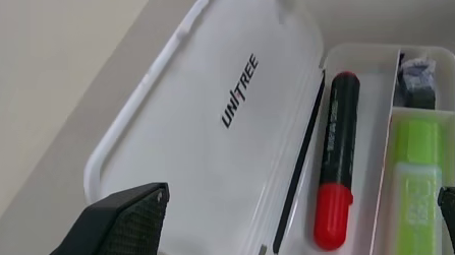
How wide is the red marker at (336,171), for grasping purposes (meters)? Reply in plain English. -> About 0.017 m.
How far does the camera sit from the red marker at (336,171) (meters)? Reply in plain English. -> 0.210 m from the camera.
